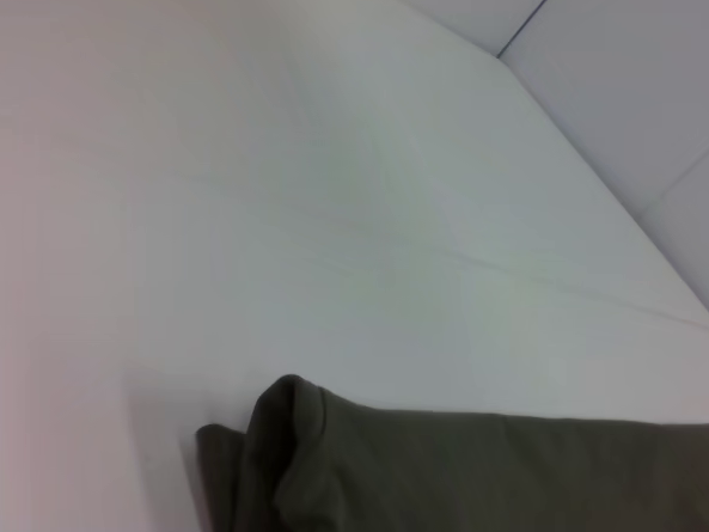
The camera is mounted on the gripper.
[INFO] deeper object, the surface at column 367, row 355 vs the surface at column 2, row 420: The surface at column 367, row 355
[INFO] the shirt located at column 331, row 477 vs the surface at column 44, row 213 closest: The shirt located at column 331, row 477
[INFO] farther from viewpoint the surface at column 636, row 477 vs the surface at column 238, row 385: The surface at column 636, row 477
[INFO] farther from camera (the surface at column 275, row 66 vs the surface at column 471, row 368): The surface at column 275, row 66
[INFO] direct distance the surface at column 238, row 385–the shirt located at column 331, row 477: 0.077m
